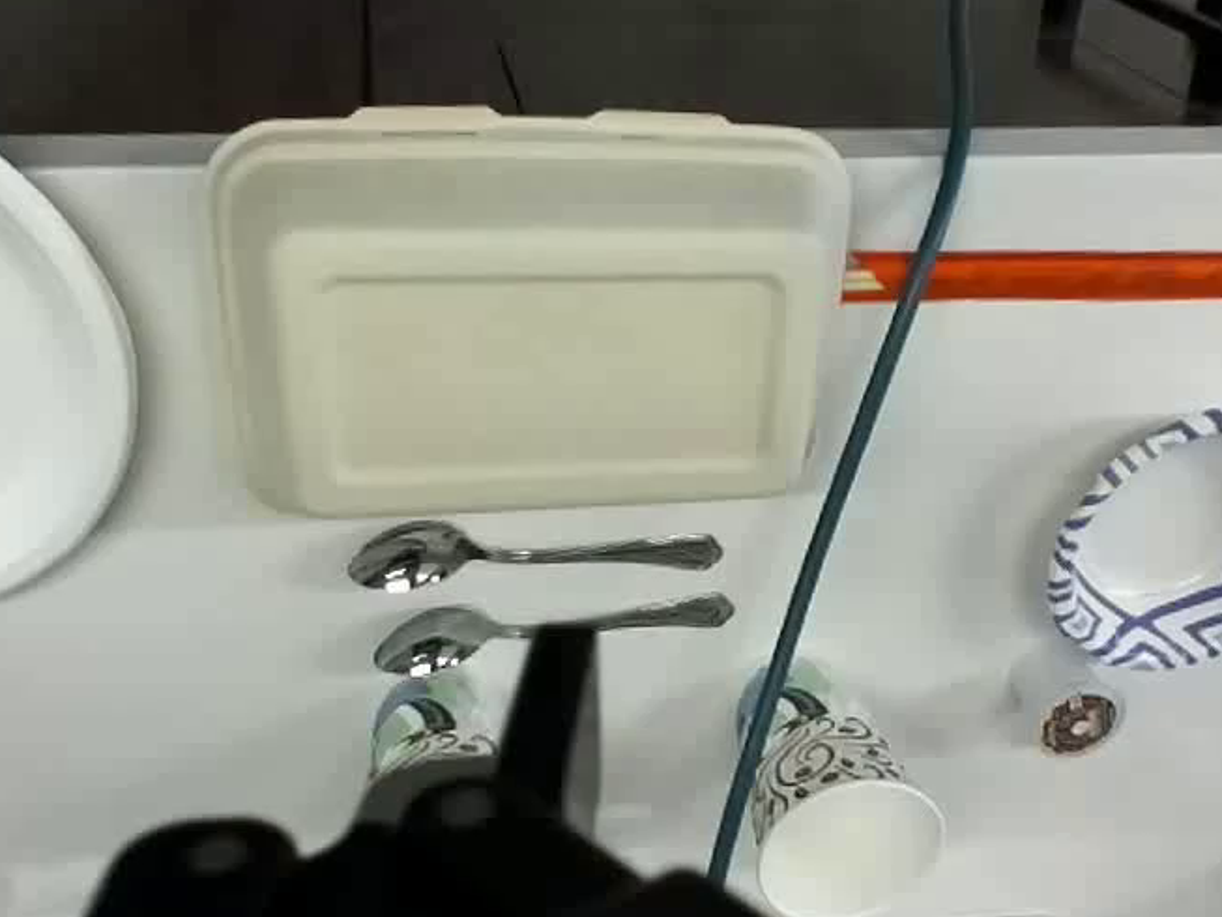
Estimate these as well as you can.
Swinging the camera to the left, is the patterned bowl at (1191,536) lost from view later or earlier than the middle of the current shot?

earlier

Is it true that the part of the patterned bowl at (1191,536) is anywhere but the right half of the image?

no

